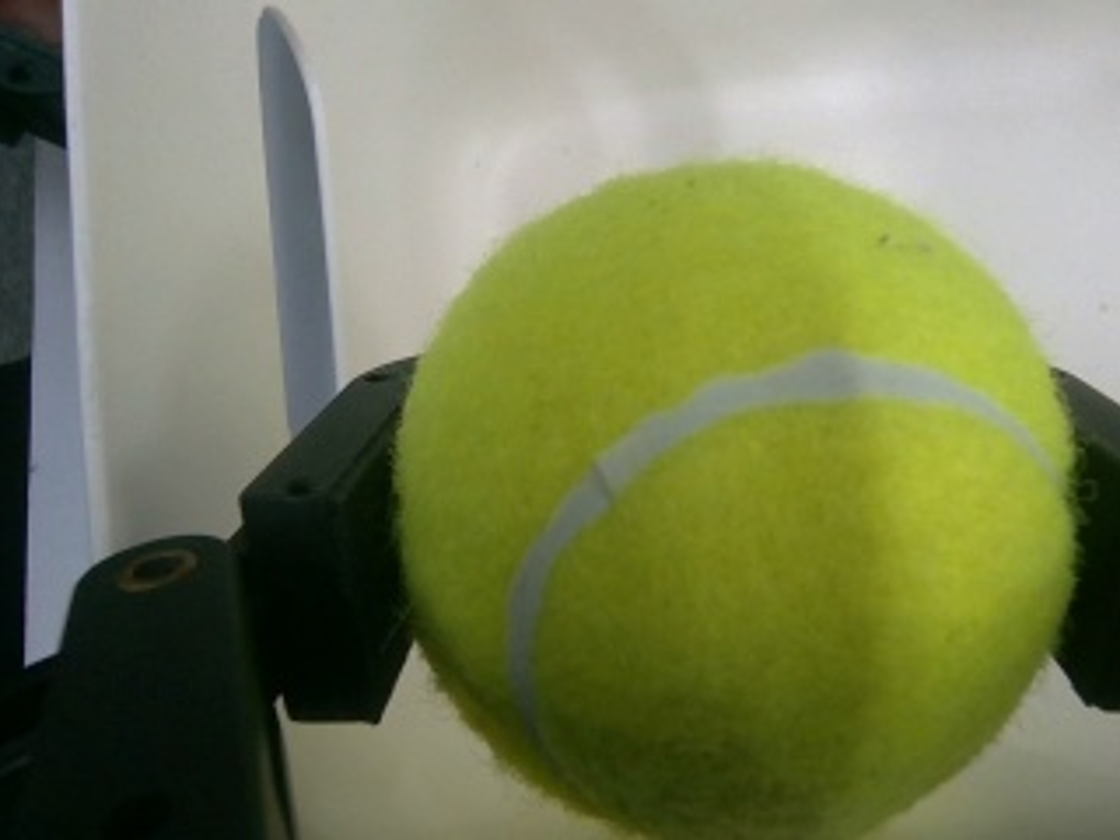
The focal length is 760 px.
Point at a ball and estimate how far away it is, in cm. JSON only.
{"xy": [733, 502], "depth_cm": 5.8}
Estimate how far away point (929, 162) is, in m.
0.233
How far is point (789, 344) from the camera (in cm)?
6.1
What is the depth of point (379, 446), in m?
0.082
